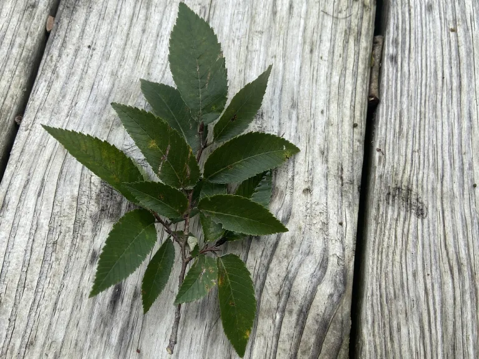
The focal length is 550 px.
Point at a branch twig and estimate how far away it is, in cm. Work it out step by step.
Pixel: (180, 277)
Edge pixels: (171, 353), (191, 190)
Size in the image = sqrt((191 - 171)**2 + (353 - 190)**2) = 164 px
True size ~ 6.4 cm
Depth = focal length * true size / size in the image = 550 * 6.4 / 164 = 21.5 cm
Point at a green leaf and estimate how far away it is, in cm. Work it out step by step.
Pixel: (236, 300)
Edge pixels: (231, 254), (242, 356)
Size in the image = sqrt((242 - 231)**2 + (356 - 254)**2) = 103 px
True size ~ 3.9 cm
Depth = focal length * true size / size in the image = 550 * 3.9 / 103 = 20.8 cm
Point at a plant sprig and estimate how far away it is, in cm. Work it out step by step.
Pixel: (188, 180)
Edge pixels: (171, 352), (188, 8)
Size in the image = sqrt((188 - 171)**2 + (352 - 8)**2) = 344 px
True size ~ 13.3 cm
Depth = focal length * true size / size in the image = 550 * 13.3 / 344 = 21.3 cm
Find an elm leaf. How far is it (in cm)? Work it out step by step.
Pixel: (198, 66)
Edge pixels: (182, 2), (211, 121)
Size in the image = sqrt((211 - 182)**2 + (121 - 2)**2) = 122 px
True size ~ 5.0 cm
Depth = focal length * true size / size in the image = 550 * 5.0 / 122 = 22.5 cm
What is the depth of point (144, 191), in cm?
20.1
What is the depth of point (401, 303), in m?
0.225
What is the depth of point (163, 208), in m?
0.207
